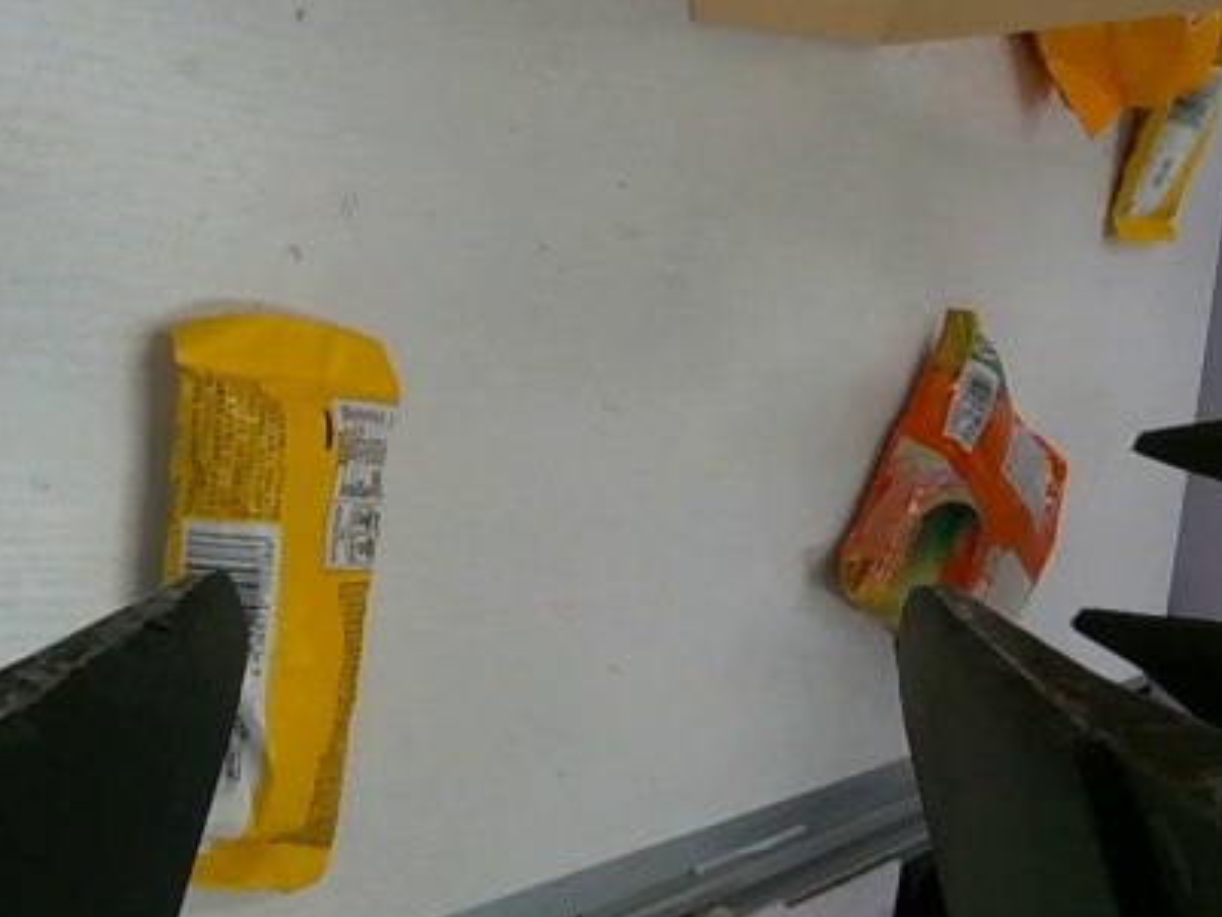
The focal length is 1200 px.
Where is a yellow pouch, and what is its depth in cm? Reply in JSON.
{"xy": [287, 400], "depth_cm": 27.3}
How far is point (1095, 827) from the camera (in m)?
0.088
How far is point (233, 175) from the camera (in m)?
0.274
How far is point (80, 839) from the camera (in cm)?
10.5
